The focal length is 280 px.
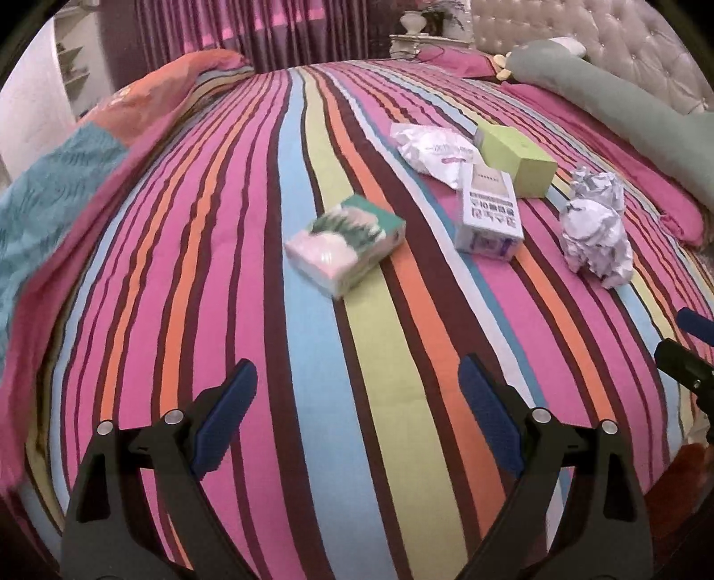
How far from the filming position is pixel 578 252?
0.513ft

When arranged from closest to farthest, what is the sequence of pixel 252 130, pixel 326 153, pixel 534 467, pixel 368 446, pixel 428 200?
pixel 534 467 → pixel 368 446 → pixel 428 200 → pixel 326 153 → pixel 252 130

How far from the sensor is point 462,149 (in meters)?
0.234

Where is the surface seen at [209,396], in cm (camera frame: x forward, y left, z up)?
(7.9, 5.1, -3.7)

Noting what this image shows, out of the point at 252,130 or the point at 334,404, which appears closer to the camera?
the point at 334,404

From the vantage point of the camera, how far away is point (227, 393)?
0.084 m

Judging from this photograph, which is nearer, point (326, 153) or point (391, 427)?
point (391, 427)

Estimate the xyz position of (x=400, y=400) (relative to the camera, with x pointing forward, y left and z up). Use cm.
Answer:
(13.3, -2.3, -5.7)

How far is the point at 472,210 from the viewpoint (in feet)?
0.570

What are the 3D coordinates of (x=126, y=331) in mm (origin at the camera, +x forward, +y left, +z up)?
(164, 189, -34)

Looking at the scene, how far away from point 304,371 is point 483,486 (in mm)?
116

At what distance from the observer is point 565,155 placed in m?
0.315

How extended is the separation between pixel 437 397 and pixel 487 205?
0.136m

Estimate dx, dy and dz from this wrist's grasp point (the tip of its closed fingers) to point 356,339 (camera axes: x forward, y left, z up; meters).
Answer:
(0.025, 0.000, 0.006)

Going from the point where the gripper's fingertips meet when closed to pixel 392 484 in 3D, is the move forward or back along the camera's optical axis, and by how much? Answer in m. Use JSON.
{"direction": "back", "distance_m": 0.023}

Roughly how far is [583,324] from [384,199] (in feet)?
0.632

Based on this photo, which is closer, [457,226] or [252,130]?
[457,226]

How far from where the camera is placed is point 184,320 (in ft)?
0.552

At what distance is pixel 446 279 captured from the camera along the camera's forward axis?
0.177 meters

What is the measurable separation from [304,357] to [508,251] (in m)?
0.157

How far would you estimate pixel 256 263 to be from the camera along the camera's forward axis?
0.194 metres

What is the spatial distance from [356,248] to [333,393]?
8.7 cm

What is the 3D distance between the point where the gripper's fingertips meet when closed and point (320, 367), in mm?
26

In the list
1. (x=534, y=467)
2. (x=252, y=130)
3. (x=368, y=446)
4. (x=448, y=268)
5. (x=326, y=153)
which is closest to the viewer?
(x=534, y=467)

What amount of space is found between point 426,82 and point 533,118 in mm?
315

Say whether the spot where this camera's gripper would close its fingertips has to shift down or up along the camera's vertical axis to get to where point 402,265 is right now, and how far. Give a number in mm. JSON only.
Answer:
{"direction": "up", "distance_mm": 51}

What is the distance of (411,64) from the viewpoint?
0.849 metres
